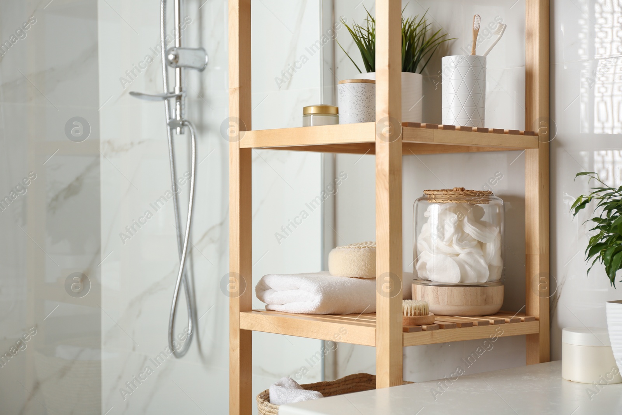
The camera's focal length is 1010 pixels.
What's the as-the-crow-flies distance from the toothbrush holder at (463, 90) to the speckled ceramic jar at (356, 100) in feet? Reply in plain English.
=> The vector from the toothbrush holder at (463, 90) to the speckled ceramic jar at (356, 100) has a length of 0.6 ft.
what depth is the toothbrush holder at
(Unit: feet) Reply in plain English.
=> The toothbrush holder appears at a camera distance of 5.4 ft.
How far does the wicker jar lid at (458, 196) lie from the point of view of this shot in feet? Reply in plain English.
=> The wicker jar lid at (458, 196) lies at roughly 5.3 ft from the camera.
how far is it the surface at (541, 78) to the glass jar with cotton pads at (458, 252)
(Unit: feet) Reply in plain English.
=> The distance separating the surface at (541, 78) and the glass jar with cotton pads at (458, 252) is roughly 1.1 ft.
